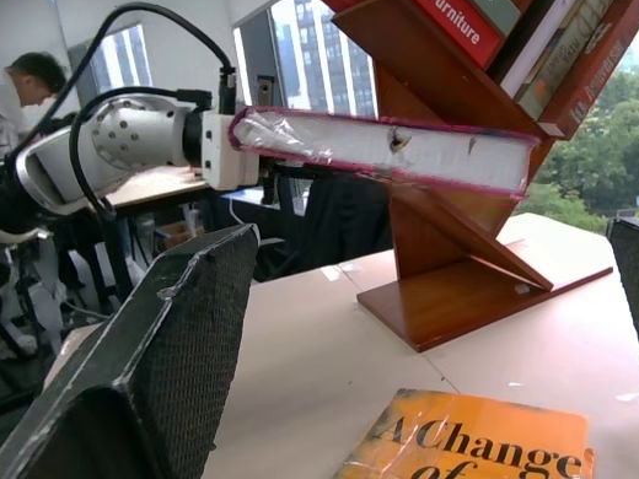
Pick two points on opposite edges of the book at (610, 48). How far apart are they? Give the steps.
Real span ≈ 3.8 cm
Edges: (591, 37), (622, 56)
Span in the image = √((622 − 591)² + (56 − 37)²) = 36 px
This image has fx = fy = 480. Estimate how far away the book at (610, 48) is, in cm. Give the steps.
Depth = focal length × real span ÷ span in the image = 480 × 3.8 ÷ 36 = 50.7 cm
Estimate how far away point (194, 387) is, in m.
0.069
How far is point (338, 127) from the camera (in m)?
0.297
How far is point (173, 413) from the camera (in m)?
0.064
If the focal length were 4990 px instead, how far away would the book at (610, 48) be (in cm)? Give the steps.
Depth = focal length × real span ÷ span in the image = 4990 × 3.8 ÷ 36 = 526.7 cm
